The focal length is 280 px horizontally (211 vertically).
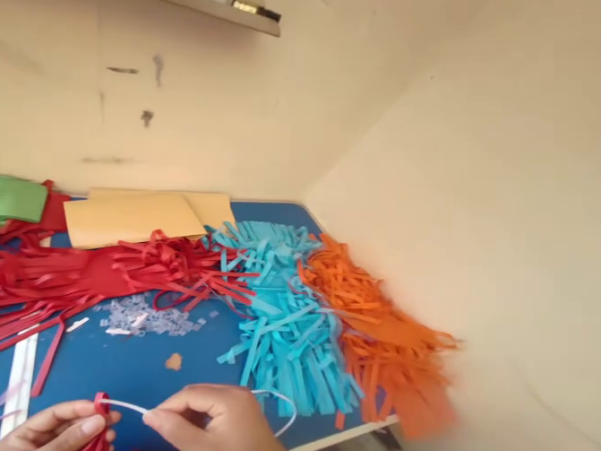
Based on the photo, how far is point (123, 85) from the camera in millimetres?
375

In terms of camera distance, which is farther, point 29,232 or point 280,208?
point 280,208

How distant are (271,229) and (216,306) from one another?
27.8cm

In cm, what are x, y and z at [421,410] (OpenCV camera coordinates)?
(18.8, 39.7, 49.5)

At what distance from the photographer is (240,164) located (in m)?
0.592

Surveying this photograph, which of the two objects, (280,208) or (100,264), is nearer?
(100,264)

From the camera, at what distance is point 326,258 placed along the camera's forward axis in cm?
61.6

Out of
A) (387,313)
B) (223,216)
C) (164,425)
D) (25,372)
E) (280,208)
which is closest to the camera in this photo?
(164,425)

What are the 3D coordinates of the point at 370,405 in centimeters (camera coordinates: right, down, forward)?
(10.0, 34.8, 43.0)

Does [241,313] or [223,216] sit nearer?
[241,313]

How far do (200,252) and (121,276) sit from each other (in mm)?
146

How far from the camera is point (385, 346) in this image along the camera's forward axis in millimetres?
495

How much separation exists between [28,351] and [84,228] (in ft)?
0.809

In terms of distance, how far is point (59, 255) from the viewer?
1.154ft

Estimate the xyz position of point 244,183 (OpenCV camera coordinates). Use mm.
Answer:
(-127, -125, 641)

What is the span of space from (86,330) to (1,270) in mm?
161

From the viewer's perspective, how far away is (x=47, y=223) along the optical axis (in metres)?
0.381

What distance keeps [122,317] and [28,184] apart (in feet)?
1.196

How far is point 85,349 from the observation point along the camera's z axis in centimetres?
28.4

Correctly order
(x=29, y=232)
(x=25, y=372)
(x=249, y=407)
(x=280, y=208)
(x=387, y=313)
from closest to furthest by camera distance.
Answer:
1. (x=249, y=407)
2. (x=25, y=372)
3. (x=29, y=232)
4. (x=387, y=313)
5. (x=280, y=208)

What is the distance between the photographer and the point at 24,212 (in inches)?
14.17

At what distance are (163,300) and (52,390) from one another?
19.3 cm

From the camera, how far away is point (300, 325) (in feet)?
1.497
